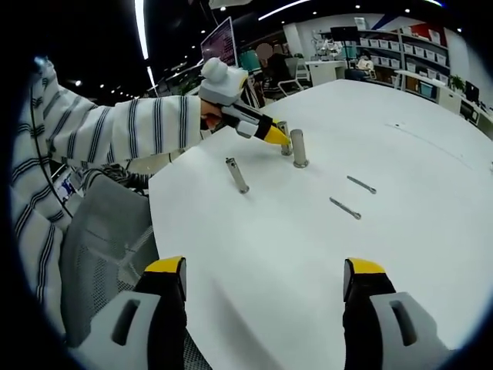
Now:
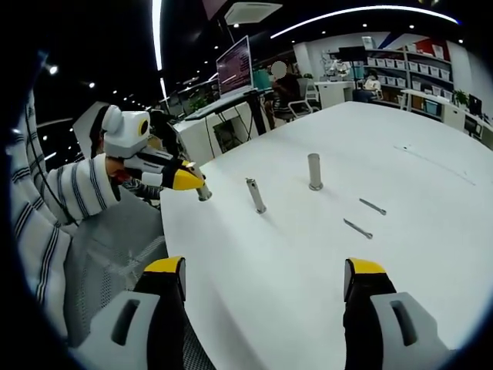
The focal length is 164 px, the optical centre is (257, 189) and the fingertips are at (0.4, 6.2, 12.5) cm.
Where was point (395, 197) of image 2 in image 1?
[385, 176]
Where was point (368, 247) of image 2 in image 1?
[357, 229]
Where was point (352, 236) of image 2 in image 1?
[339, 216]
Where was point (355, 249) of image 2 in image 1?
[343, 231]
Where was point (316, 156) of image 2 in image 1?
[300, 132]
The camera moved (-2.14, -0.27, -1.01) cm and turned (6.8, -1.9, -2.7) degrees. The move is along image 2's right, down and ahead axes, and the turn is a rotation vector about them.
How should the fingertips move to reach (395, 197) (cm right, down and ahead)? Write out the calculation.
Match in image 1: (385, 176)
Lens distortion: too large to triangulate
Estimated depth: about 20.6 cm
Right of the camera: about 23.6 cm
Down from the camera: about 1.5 cm
Offset = (right, down, depth) - fingertips = (23.6, 1.5, 20.6) - (0.4, 6.2, 12.5) = (23.2, -4.7, 8.1) cm
Between the fingers? no
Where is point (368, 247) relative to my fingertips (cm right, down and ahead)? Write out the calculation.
Match in image 1: (357, 229)
Lens distortion: too large to triangulate
Estimated depth: about 16.5 cm
Right of the camera: about 14.2 cm
Down from the camera: about 7.5 cm
Offset = (right, down, depth) - fingertips = (14.2, 7.5, 16.5) - (0.4, 6.2, 12.5) = (13.8, 1.3, 4.0) cm
Between the fingers? no
